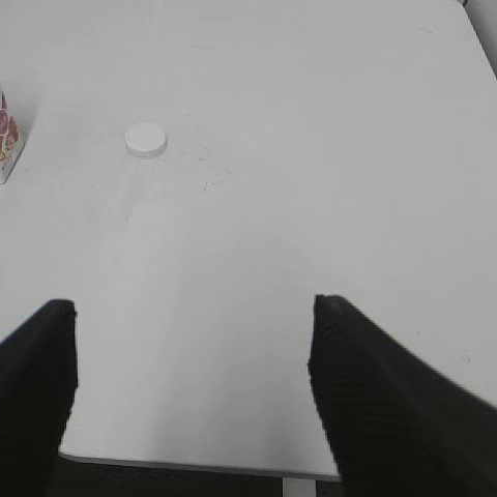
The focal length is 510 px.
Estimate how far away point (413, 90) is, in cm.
55.5
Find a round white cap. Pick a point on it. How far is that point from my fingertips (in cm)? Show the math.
Where the fingertips would meet: pixel (196, 336), depth ≈ 12.1 cm
Round white cap: pixel (144, 139), depth ≈ 48.6 cm
Ahead = object depth - fingertip depth = 48.6 - 12.1 = 36.5 cm
Right of the fingertips ≈ -5.3 cm
Down from the fingertips ≈ -11.2 cm
Distance = √(ahead² + right² + down²) = √(36.5² + (-5.3)² + (-11.2)²) = 38.5 cm
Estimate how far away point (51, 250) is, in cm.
41.9
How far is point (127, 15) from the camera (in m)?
0.615
